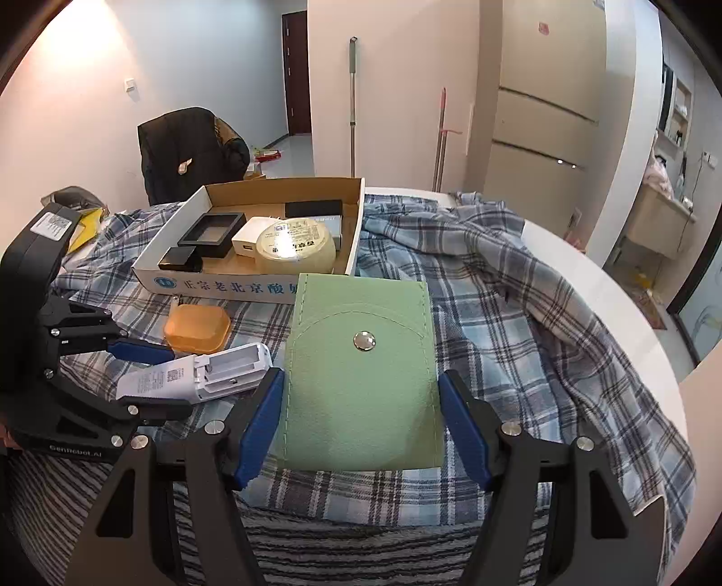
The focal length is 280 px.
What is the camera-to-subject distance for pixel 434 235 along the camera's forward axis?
28.5 centimetres

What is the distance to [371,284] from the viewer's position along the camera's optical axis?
14.2cm

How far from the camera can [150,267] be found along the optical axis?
0.817 ft

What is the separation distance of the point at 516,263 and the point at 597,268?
0.222m

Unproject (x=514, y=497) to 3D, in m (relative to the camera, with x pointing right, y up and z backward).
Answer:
(0.036, -0.046, -0.045)

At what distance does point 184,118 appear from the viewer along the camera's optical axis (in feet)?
3.224

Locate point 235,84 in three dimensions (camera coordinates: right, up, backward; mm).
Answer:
(-1362, 2381, -2111)

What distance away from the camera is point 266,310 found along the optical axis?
237 mm

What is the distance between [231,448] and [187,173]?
1.546 m

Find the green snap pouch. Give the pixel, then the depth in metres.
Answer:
(361, 374), 0.114 metres

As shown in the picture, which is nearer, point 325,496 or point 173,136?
point 325,496

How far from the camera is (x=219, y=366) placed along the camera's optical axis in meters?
0.186

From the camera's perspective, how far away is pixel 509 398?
6.50 inches

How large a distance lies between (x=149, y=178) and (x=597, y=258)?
8.691ft

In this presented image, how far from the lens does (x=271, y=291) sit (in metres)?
0.227

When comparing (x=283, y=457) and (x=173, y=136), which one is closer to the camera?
(x=283, y=457)

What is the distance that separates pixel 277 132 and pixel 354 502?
433.1 centimetres

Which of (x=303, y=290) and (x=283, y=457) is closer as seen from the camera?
(x=283, y=457)
